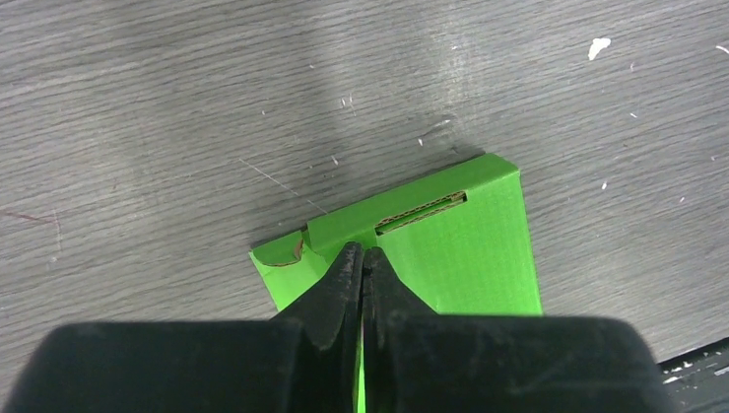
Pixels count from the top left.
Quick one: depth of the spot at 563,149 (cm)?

It's 18 cm away.

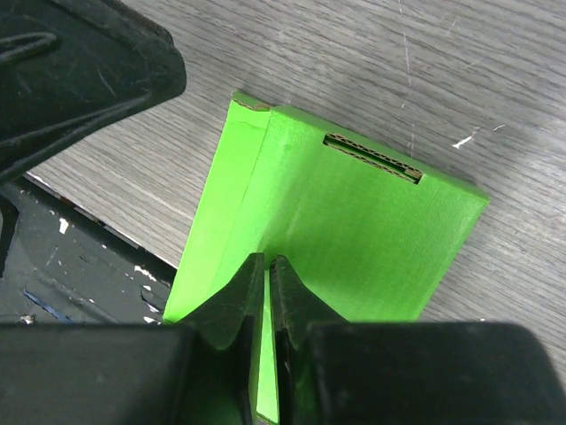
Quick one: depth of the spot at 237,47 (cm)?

It's 16 cm away.

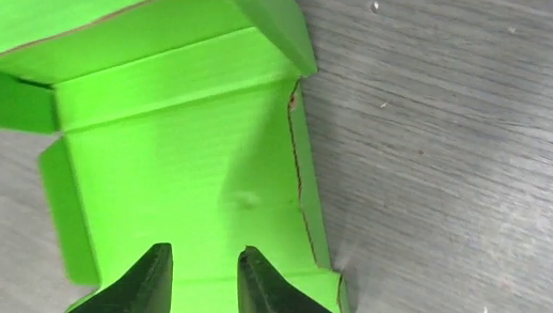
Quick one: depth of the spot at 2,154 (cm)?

It's 23 cm away.

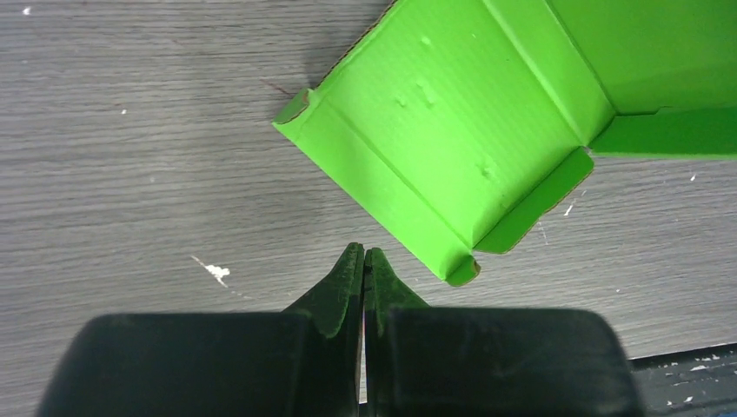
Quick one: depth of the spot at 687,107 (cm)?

It's 16 cm away.

